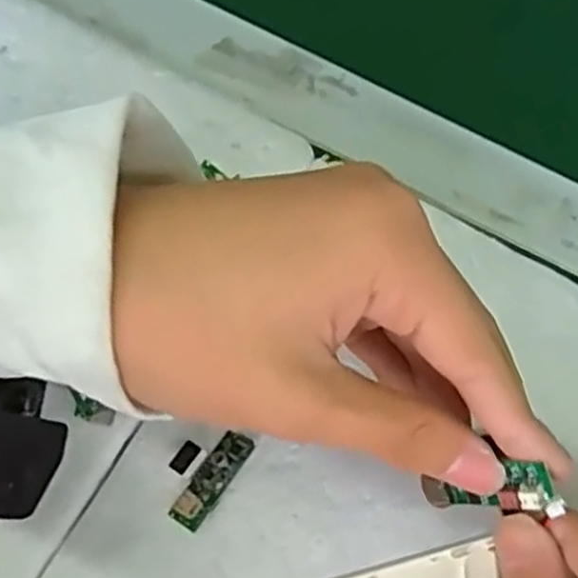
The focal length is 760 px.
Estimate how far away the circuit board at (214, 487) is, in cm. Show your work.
Edge pixels: (242, 434), (180, 524)
True size: about 4.1 cm
Apparent size = sqrt((242 - 180)^2 + (524 - 434)^2) = 109 px
Distance = focal length * true size / apparent size = 760 * 4.1 / 109 = 28.6 cm
